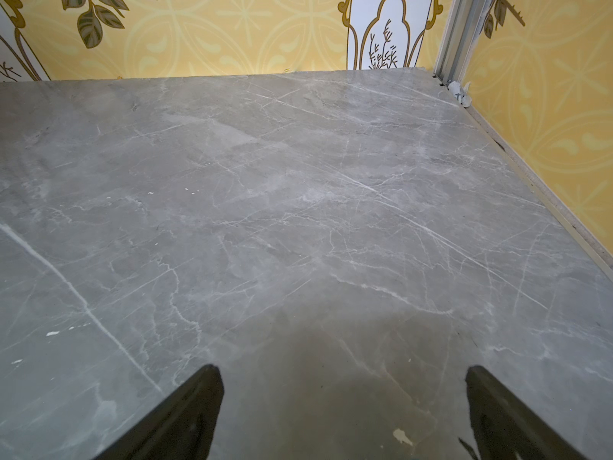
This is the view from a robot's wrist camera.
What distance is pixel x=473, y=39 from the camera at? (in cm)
38.3
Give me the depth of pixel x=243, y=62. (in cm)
41.6
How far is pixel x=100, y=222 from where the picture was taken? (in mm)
227
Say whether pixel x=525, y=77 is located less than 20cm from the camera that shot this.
nope
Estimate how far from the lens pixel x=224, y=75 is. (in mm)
424
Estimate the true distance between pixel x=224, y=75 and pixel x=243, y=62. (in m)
0.035
